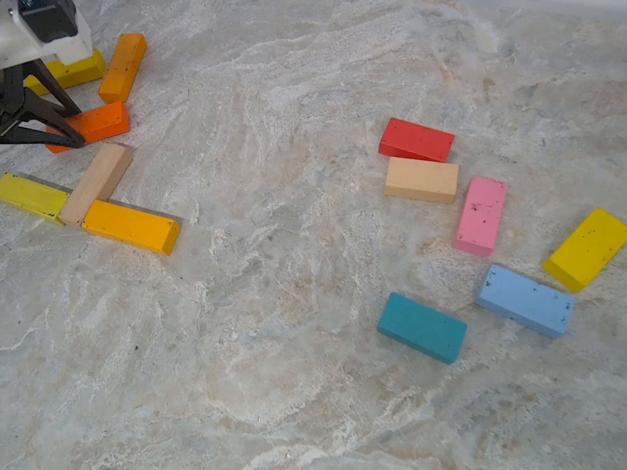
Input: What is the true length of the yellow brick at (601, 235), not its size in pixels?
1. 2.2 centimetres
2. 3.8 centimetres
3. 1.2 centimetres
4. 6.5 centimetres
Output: 4
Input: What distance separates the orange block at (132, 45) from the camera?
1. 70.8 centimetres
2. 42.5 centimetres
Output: 2
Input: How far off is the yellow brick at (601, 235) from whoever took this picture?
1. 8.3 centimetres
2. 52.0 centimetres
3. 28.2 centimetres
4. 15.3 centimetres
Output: 3
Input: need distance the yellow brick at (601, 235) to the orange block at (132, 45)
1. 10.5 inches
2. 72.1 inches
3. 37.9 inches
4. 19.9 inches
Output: 4
